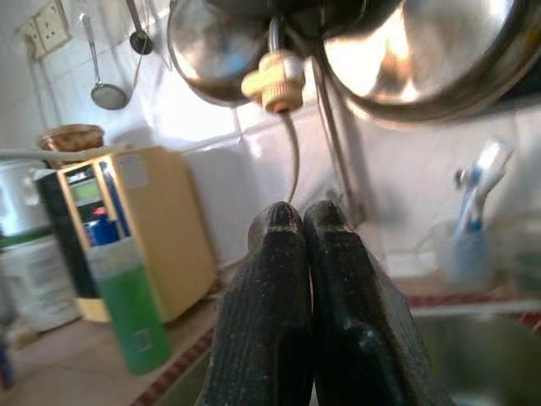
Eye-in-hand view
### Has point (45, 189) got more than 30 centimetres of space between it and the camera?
yes

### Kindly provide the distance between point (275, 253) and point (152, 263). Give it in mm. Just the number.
469

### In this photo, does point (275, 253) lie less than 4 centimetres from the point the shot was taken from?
no

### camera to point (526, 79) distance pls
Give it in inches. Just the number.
14.2

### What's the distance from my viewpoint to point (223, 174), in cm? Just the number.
62.0

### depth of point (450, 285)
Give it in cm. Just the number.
43.4

